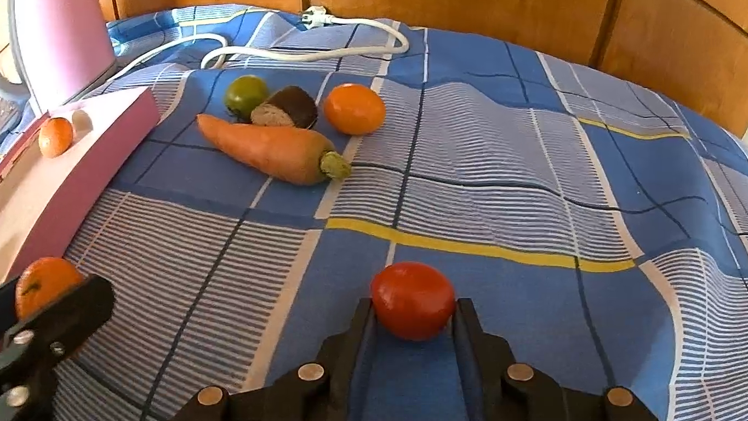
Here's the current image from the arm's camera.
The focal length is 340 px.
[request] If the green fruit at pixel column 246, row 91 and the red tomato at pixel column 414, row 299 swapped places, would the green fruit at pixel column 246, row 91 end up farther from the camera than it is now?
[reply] No
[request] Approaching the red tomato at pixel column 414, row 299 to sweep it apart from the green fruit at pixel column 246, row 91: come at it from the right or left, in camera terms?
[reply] Left
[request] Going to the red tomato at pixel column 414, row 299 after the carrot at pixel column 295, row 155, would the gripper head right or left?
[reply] Right
